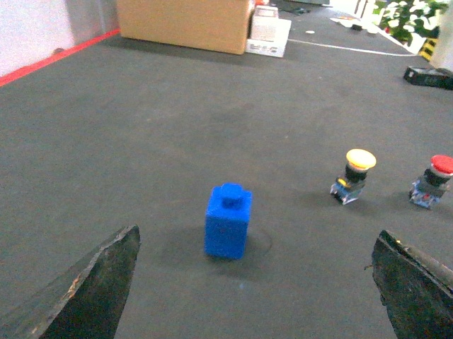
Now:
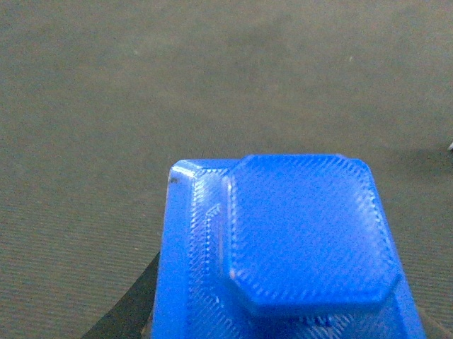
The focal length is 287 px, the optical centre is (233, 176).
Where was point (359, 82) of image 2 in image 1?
[288, 151]
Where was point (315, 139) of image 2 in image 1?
[255, 182]
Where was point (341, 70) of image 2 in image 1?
[279, 144]
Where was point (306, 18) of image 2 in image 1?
[263, 107]
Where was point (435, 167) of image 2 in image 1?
[320, 202]
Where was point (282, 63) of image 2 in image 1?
[243, 136]
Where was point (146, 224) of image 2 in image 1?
[153, 219]
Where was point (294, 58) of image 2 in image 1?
[250, 133]
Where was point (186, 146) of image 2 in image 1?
[178, 180]
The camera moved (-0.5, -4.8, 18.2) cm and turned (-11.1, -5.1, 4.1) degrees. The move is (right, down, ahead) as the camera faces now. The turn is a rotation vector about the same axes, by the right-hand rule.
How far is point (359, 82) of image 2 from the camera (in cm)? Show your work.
In image 1: (288, 151)
Lens distortion: small
Without the rotation = (288, 151) rotated by (11.1, 5.1, -4.1) degrees = (314, 87)
Disparity in x = 314 − 359 = -45 px
Pixels from centre = 314 − 233 = 81 px
Depth = (focal length × move right − pixels from centre × move ahead) ÷ disparity = (287 × (-0.5) − 81 × 18.2) ÷ (-45) = (-143.5 − 1474.2) ÷ (-45) = -1617.7 ÷ (-45) = 35.9 cm
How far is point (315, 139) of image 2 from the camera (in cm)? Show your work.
In image 1: (255, 182)
Lens distortion: small
Without the rotation = (255, 182) rotated by (11.1, 5.1, -4.1) degrees = (280, 123)
Disparity in x = 280 − 315 = -35 px
Pixels from centre = 280 − 233 = 47 px
Depth = (focal length × move right − pixels from centre × move ahead) ÷ disparity = (287 × (-0.5) − 47 × 18.2) ÷ (-35) = (-143.5 − 855.4) ÷ (-35) = -998.9 ÷ (-35) = 28.5 cm
